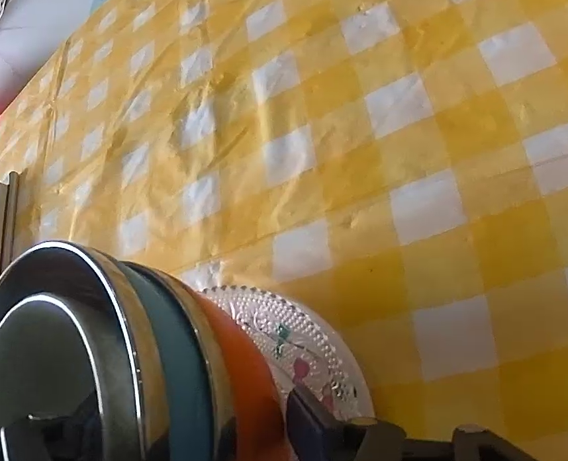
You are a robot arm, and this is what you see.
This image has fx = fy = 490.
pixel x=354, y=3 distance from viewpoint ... 268mm
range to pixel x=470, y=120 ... 205mm
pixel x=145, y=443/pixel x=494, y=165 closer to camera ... Pixel x=145, y=443
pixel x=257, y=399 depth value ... 131mm
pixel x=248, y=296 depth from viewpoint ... 224mm
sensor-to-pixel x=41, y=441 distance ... 78mm
